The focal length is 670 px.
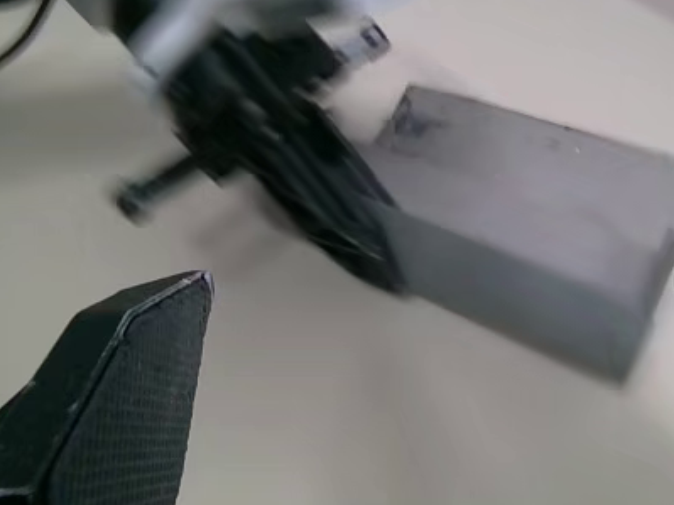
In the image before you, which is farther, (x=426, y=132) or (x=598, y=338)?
(x=426, y=132)

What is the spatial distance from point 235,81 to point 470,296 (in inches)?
4.55

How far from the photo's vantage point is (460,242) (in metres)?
0.24

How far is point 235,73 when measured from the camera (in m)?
0.22

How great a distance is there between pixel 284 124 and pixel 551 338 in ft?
0.41

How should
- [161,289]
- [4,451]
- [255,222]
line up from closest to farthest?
1. [4,451]
2. [161,289]
3. [255,222]

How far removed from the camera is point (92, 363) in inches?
2.69

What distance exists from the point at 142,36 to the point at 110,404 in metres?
0.19

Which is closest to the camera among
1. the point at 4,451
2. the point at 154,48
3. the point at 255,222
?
the point at 4,451

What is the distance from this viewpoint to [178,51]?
0.707 ft

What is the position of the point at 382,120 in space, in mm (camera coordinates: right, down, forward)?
(24, -68, 341)

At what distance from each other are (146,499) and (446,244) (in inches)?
7.30

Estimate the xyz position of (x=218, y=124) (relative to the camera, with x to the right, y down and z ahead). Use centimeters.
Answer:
(-4.0, -4.4, 23.0)

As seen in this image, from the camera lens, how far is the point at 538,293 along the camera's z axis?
237 mm

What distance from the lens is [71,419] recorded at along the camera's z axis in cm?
6.3

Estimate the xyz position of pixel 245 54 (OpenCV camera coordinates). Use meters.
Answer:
(-0.029, -0.064, 0.218)

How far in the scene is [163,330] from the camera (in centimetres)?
8.3

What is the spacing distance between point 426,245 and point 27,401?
0.20 m

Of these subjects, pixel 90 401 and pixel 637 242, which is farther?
pixel 637 242

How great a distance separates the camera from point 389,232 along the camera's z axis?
0.837 ft

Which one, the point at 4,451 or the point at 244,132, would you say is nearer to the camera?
the point at 4,451

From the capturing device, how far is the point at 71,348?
0.07m

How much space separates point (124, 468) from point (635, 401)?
20.6 centimetres
